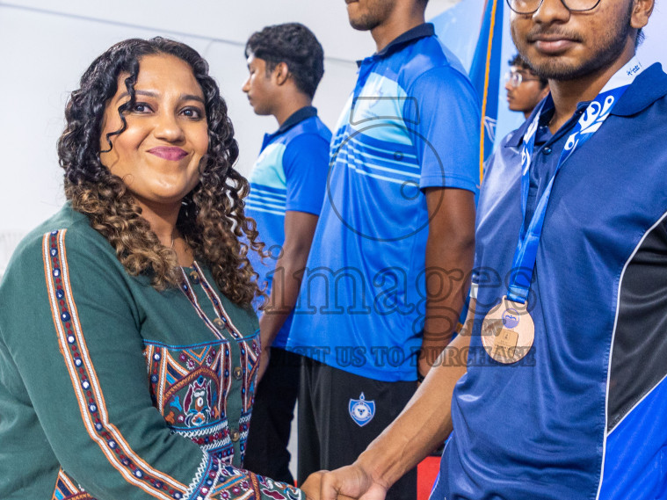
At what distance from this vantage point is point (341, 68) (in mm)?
9623

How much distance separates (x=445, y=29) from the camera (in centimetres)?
655

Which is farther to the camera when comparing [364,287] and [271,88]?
[271,88]

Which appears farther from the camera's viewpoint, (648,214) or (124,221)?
(124,221)

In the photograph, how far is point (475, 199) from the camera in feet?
6.89

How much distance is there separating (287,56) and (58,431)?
2.06 m

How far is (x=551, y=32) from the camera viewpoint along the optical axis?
1.14 m

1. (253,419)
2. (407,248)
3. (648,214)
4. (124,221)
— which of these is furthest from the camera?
(253,419)

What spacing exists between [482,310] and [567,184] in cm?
28

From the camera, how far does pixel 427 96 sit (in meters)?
2.09

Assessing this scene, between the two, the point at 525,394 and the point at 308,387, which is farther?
the point at 308,387

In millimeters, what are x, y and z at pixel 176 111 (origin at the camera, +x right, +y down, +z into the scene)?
(-244, -217, 1383)

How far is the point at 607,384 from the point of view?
1005mm

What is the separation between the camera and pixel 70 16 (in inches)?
355

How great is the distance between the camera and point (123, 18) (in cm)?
907

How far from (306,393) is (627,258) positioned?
54.5 inches

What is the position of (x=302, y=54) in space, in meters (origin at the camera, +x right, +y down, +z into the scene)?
(-0.10, -0.67, 3.00)

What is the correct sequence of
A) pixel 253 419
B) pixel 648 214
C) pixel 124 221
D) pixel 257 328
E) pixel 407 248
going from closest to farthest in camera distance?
pixel 648 214, pixel 124 221, pixel 257 328, pixel 407 248, pixel 253 419

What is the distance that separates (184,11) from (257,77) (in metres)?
6.48

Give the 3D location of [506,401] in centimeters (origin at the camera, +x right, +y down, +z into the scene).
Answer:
(22, 19, 109)

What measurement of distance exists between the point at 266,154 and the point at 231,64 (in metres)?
6.66

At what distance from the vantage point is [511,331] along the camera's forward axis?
3.68 feet

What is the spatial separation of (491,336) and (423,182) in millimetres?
956
